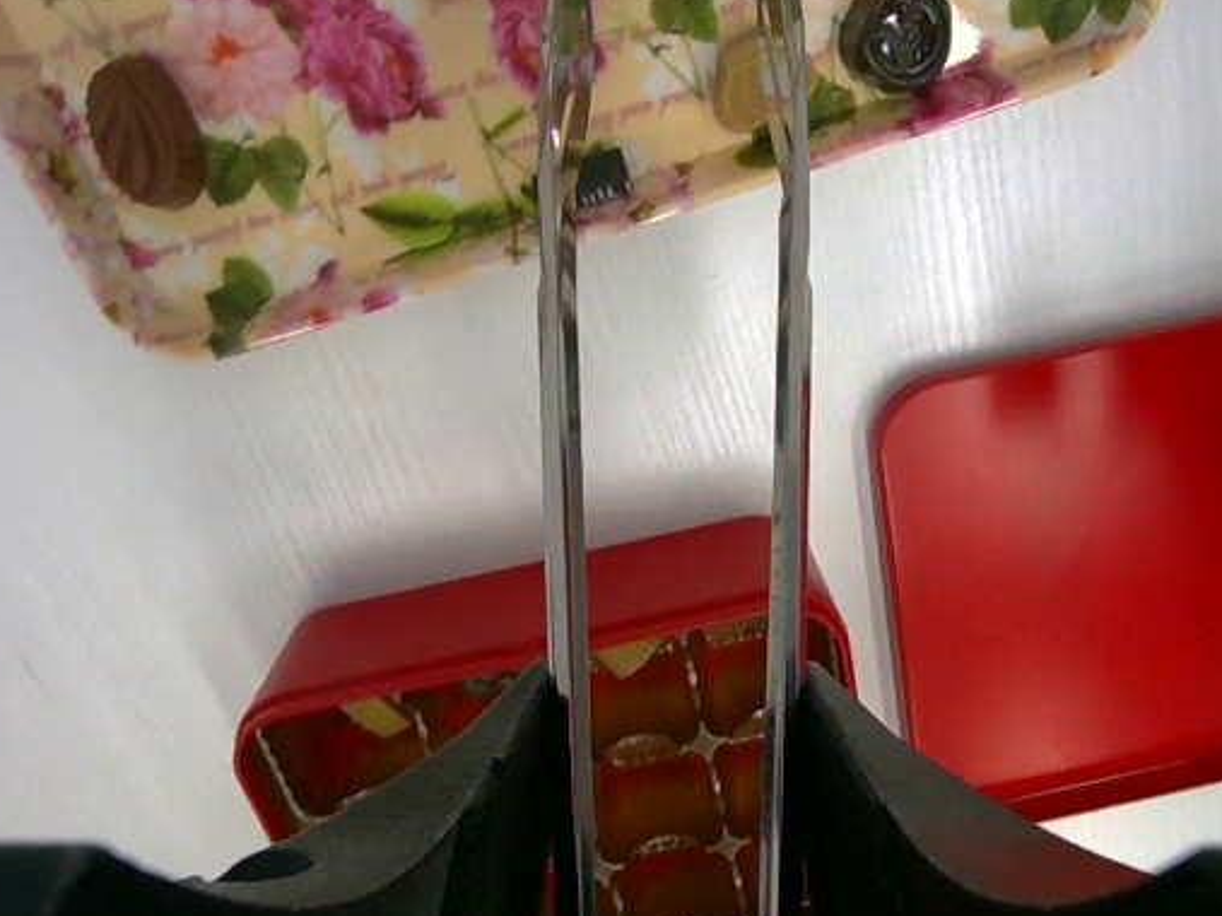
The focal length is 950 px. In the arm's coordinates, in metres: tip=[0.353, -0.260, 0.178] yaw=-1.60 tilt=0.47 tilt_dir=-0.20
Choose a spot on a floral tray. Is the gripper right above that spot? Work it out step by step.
Floral tray: pixel (365, 112)
Where the gripper would land: (635, 421)
Error right in the picture ~ -0.071 m
Error up in the picture ~ 0.088 m
Picture right, in the arm's axes = (cos(yaw), sin(yaw)) = (cos(-1.60), sin(-1.60)) = (-0.029, -1.000)
Picture up, in the arm's axes = (-sin(yaw), cos(yaw)) = (1.000, -0.029)
Move = error right * picture right + error up * picture up = -0.071 * (-0.029, -1.000) + 0.088 * (1.000, -0.029) = (0.090, 0.068) m
New position = tip + move = (0.353, -0.260) + (0.090, 0.068) = (0.443, -0.192) m
Distance to move = sqrt(0.090**2 + 0.068**2) = 0.113 m
Lined up (within 0.02 m)? 0.113 >= 0.02, so no
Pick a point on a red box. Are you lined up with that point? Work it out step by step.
Red box: pixel (374, 683)
Where the gripper would land: (635, 421)
Error right in the picture ~ -0.077 m
Error up in the picture ~ -0.061 m
Picture right, in the arm's axes = (cos(yaw), sin(yaw)) = (cos(-1.60), sin(-1.60)) = (-0.029, -1.000)
Picture up, in the arm's axes = (-sin(yaw), cos(yaw)) = (1.000, -0.029)
Move = error right * picture right + error up * picture up = -0.077 * (-0.029, -1.000) + (-0.061) * (1.000, -0.029) = (-0.059, 0.079) m
New position = tip + move = (0.353, -0.260) + (-0.059, 0.079) = (0.294, -0.181) m
Distance to move = sqrt((-0.059)**2 + 0.079**2) = 0.099 m
Lined up (within 0.02 m)? 0.099 >= 0.02, so no
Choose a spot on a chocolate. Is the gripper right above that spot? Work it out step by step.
Chocolate: pixel (145, 131)
Where the gripper would land: (635, 421)
Error right in the picture ~ -0.121 m
Error up in the picture ~ 0.082 m
Picture right, in the arm's axes = (cos(yaw), sin(yaw)) = (cos(-1.60), sin(-1.60)) = (-0.029, -1.000)
Picture up, in the arm's axes = (-sin(yaw), cos(yaw)) = (1.000, -0.029)
Move = error right * picture right + error up * picture up = -0.121 * (-0.029, -1.000) + 0.082 * (1.000, -0.029) = (0.086, 0.119) m
New position = tip + move = (0.353, -0.260) + (0.086, 0.119) = (0.439, -0.141) m
Distance to move = sqrt(0.086**2 + 0.119**2) = 0.147 m
Lined up (within 0.02 m)? 0.147 >= 0.02, so no
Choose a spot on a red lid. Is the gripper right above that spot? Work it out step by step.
Red lid: pixel (1153, 533)
Where the gripper would land: (635, 421)
Error right in the picture ~ 0.179 m
Error up in the picture ~ -0.044 m
Picture right, in the arm's axes = (cos(yaw), sin(yaw)) = (cos(-1.60), sin(-1.60)) = (-0.029, -1.000)
Picture up, in the arm's axes = (-sin(yaw), cos(yaw)) = (1.000, -0.029)
Move = error right * picture right + error up * picture up = 0.179 * (-0.029, -1.000) + (-0.044) * (1.000, -0.029) = (-0.049, -0.178) m
New position = tip + move = (0.353, -0.260) + (-0.049, -0.178) = (0.304, -0.438) m
Distance to move = sqrt((-0.049)**2 + (-0.178)**2) = 0.185 m
Lined up (within 0.02 m)? 0.185 >= 0.02, so no
